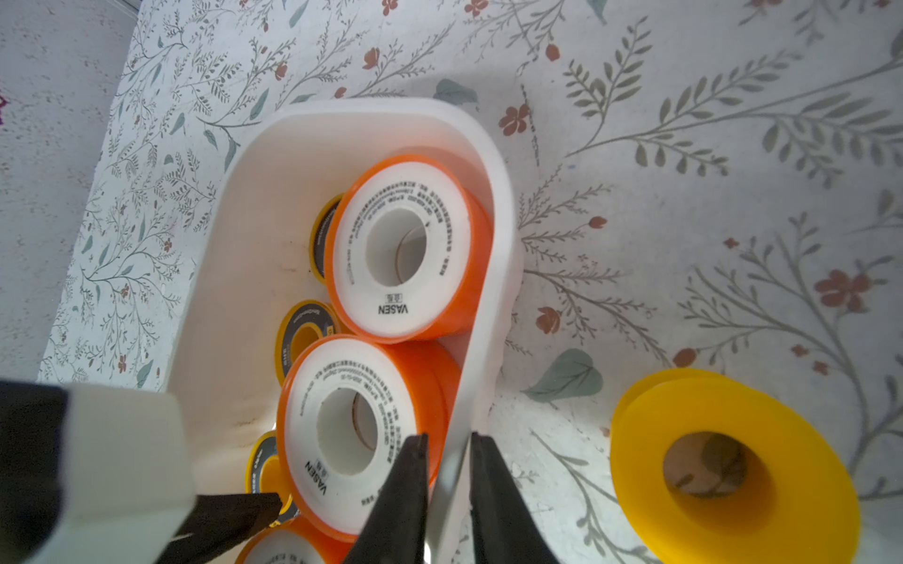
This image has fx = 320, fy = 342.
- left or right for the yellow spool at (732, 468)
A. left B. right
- B
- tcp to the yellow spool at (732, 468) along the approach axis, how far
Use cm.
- 1.0 centimetres.
